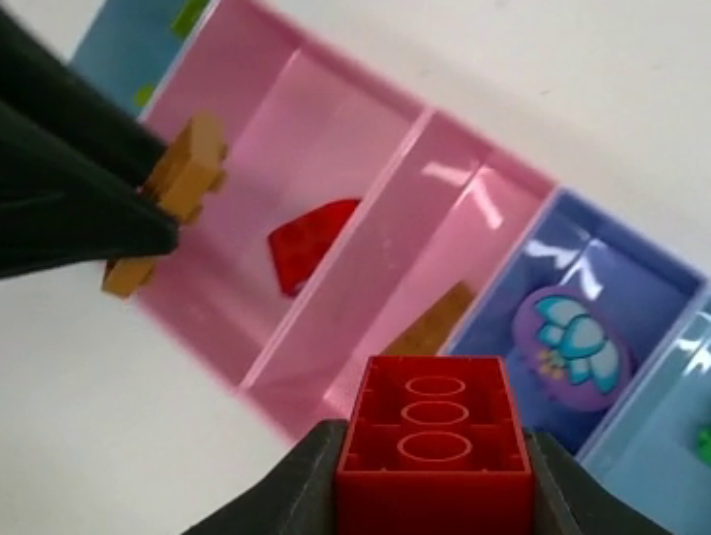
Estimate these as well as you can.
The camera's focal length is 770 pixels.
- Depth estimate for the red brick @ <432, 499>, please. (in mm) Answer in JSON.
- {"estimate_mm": 117}
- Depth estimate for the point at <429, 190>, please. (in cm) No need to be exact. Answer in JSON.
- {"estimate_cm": 39}
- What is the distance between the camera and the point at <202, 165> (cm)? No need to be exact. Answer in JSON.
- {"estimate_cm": 25}
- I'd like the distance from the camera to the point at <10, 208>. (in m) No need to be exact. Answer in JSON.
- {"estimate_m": 0.23}
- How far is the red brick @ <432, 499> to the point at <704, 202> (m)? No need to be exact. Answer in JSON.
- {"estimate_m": 0.29}
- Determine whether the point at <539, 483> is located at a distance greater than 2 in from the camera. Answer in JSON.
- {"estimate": true}
